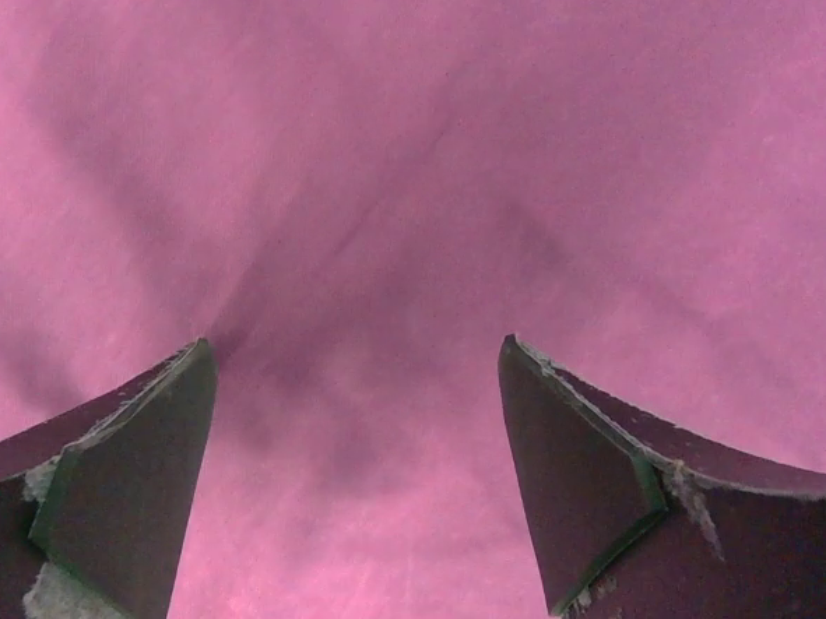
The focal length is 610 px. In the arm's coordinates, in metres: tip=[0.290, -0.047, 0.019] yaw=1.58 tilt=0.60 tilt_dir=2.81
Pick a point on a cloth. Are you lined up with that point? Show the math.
Cloth: pixel (345, 158)
Spot straight below the gripper: (345, 334)
Gap right in the picture ≈ 0.001 m
Gap up in the picture ≈ 0.046 m
Picture right, in the arm's axes = (cos(yaw), sin(yaw)) = (cos(1.58), sin(1.58)) = (-0.009, 1.000)
Picture up, in the arm's axes = (-sin(yaw), cos(yaw)) = (-1.000, -0.009)
Move = gap right · picture right + gap up · picture up = 0.001 · (-0.009, 1.000) + 0.046 · (-1.000, -0.009) = (-0.046, 0.001) m
Target = tip + move = (0.290, -0.047) + (-0.046, 0.001) = (0.244, -0.046) m
Distance to move = √((-0.046)² + 0.001²) = 0.046 m
Lined up (within 0.02 m)? 0.046 ≥ 0.02, so no
